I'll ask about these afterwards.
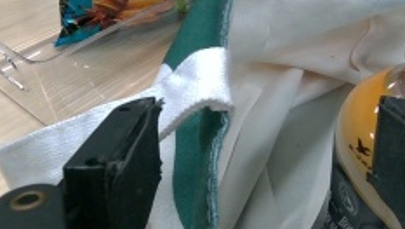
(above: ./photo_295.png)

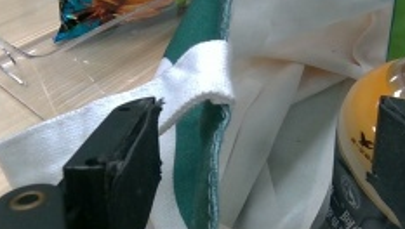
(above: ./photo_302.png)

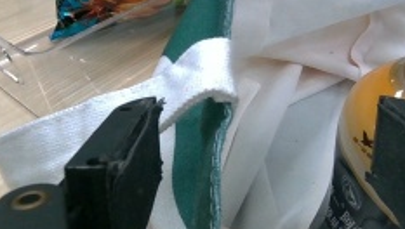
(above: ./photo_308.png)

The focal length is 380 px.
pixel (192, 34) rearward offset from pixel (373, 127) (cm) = 6
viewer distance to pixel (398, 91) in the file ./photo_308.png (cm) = 10
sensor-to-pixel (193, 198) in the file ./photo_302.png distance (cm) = 12
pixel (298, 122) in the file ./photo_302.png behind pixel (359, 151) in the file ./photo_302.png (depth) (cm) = 17
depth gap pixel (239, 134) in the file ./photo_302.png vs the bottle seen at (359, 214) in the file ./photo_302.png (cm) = 13
